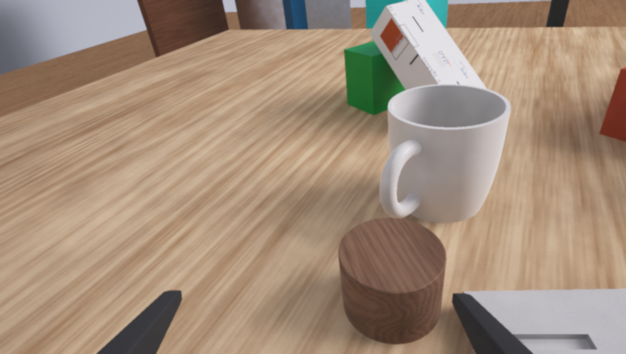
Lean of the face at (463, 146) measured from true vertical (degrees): 1
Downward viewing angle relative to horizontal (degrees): 32
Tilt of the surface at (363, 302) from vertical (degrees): 0
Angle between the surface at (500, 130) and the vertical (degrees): 1
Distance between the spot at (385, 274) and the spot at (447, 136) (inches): 4
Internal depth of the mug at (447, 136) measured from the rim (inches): 3
